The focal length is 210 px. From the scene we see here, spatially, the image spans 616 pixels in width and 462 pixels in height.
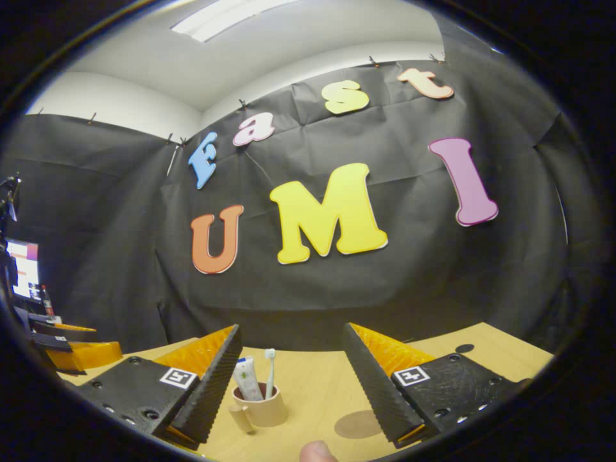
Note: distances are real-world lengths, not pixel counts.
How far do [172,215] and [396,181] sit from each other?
1.115 m

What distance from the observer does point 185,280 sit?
2.816 ft

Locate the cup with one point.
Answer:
[260,408]

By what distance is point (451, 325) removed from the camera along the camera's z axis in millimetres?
444

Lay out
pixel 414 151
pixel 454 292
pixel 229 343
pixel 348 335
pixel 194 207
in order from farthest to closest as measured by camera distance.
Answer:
1. pixel 194 207
2. pixel 414 151
3. pixel 454 292
4. pixel 348 335
5. pixel 229 343

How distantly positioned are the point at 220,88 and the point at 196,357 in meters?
2.245

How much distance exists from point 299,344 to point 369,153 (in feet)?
2.561

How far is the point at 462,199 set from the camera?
0.457 metres

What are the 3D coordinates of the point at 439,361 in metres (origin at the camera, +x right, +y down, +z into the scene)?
(0.066, 0.070, 0.064)

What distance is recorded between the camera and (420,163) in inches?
21.34

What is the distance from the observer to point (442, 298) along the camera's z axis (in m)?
0.469

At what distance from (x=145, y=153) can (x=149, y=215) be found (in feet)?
1.621

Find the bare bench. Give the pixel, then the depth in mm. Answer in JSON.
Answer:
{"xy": [317, 391], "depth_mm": 317}

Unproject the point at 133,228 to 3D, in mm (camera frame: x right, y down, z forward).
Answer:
(-966, -24, 846)

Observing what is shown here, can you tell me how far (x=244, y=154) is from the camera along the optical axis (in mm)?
871

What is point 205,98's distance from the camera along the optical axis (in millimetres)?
1468

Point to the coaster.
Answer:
(359, 425)

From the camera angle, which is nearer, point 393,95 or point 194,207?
point 393,95

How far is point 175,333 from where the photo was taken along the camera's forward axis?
2.689ft

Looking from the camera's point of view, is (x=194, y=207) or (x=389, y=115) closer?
(x=389, y=115)
